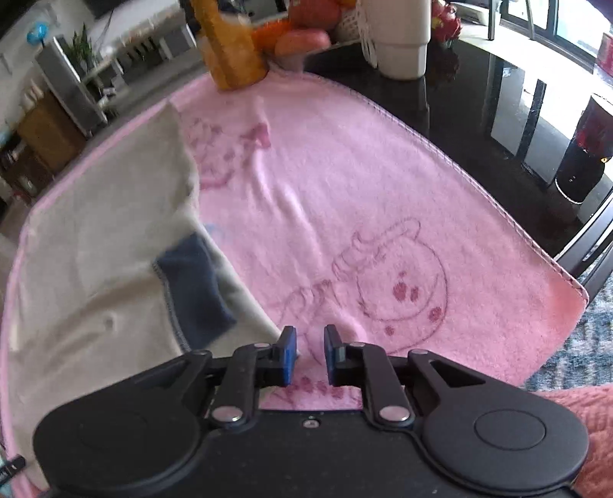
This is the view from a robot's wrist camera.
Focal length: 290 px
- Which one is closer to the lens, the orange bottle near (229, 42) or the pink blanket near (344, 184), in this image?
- the pink blanket
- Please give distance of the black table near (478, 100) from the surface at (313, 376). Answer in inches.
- roughly 13.7in
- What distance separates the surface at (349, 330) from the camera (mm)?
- roughly 169mm
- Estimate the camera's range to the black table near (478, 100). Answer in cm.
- roughly 26.2cm
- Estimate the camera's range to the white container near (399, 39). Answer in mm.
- roughly 255mm
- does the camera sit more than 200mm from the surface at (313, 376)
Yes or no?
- no
